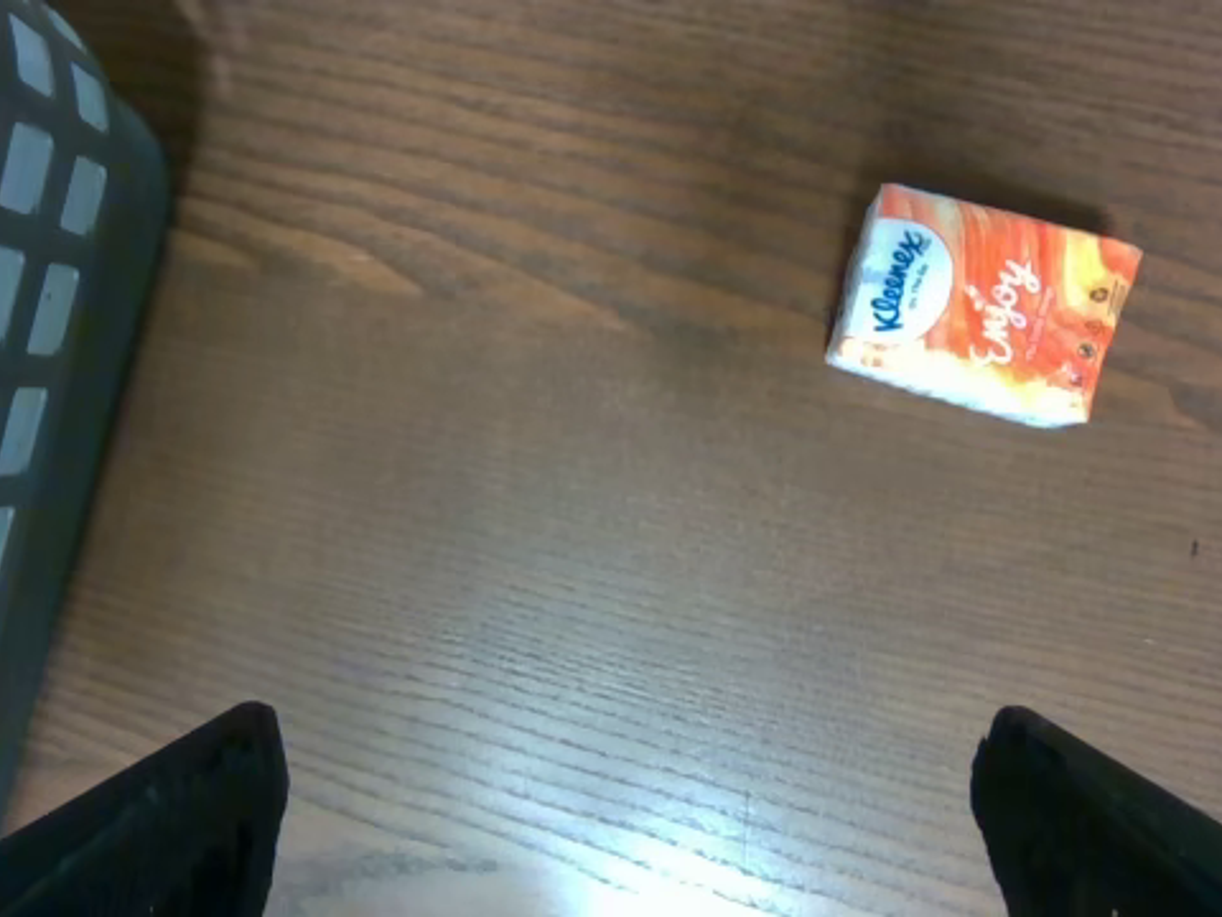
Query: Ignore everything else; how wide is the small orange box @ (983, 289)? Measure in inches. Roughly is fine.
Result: 3 in.
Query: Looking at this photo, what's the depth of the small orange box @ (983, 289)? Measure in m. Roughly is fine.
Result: 0.23 m.
